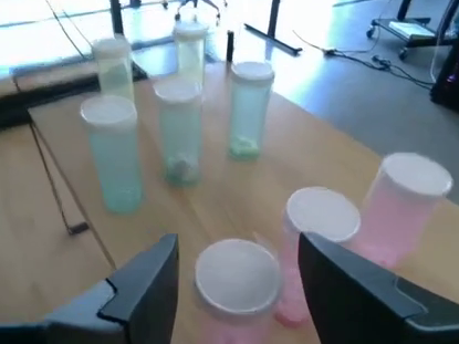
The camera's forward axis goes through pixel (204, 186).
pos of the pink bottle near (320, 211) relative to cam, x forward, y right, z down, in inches (5.3, 1.6, 0.4)
